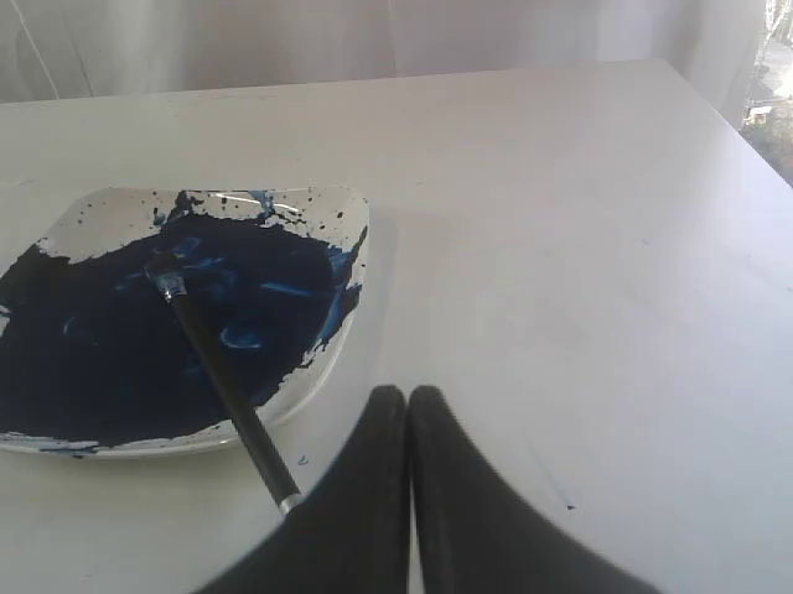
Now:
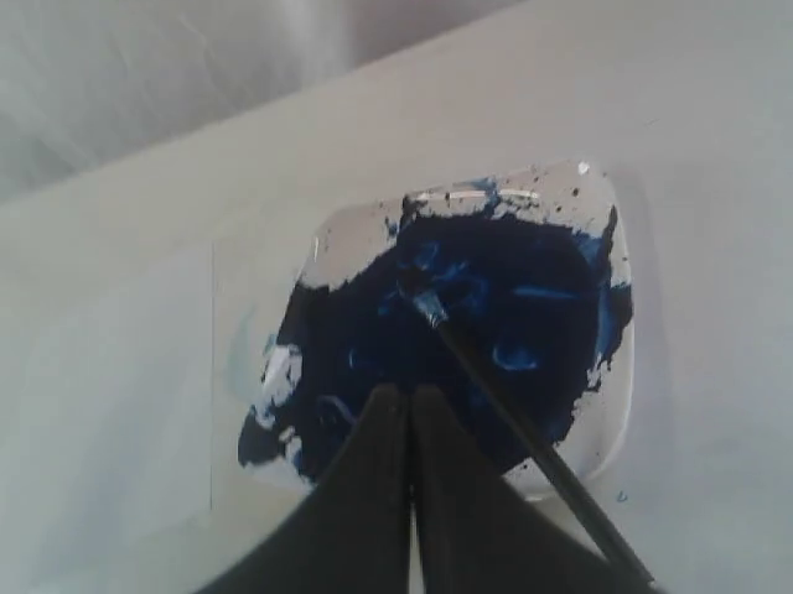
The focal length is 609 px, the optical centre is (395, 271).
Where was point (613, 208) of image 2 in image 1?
[365, 228]
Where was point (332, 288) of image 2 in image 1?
[73, 261]
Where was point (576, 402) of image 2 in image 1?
[286, 376]
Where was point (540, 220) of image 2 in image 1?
[304, 234]
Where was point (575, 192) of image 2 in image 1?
[339, 214]
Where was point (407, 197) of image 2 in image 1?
[183, 193]
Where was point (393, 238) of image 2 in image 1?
[157, 227]
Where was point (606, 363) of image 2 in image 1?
[323, 346]
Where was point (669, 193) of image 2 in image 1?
[415, 233]
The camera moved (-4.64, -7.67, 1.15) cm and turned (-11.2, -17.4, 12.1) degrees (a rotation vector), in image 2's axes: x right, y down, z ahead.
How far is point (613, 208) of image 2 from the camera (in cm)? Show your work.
Same point in image 1: (365, 228)
Lens distortion: small
With the camera's turn undone = (365, 228) rotated by (11.2, 17.4, -12.1) degrees = (532, 89)
Shift in y = 89 - 208 = -119 px
Pixels from centre = 89 - 271 = -182 px
Depth = (focal length * move down - pixels from centre * move ahead) / shift = (609 * (-7.67) - (-182) * 1.15) / (-119) = (-4671.03 - (-209.3)) / (-119) = -4461.73 / (-119) = 37.5 cm
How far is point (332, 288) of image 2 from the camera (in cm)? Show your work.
Same point in image 1: (73, 261)
Lens distortion: small
With the camera's turn undone = (73, 261) rotated by (11.2, 17.4, -12.1) degrees = (272, 191)
Shift in y = 191 - 288 = -97 px
Pixels from centre = 191 - 271 = -80 px
Depth = (focal length * move down - pixels from centre * move ahead) / shift = (609 * (-7.67) - (-80) * 1.15) / (-97) = (-4671.03 - (-92)) / (-97) = -4579.03 / (-97) = 47.2 cm
